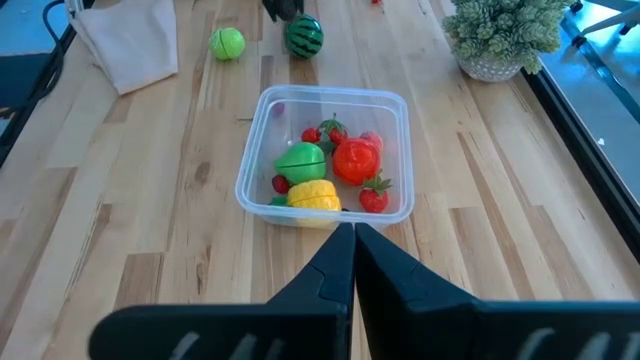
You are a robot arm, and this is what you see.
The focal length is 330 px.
width of the dark green striped ball in scene ... 0.056 metres
the red tomato located at (356, 155) - width ... 0.052 metres
camera-to-strawberry located at (374, 196) distance ... 0.357 metres
nearer to lens (the red tomato located at (356, 155) / the dark green striped ball) ... The red tomato
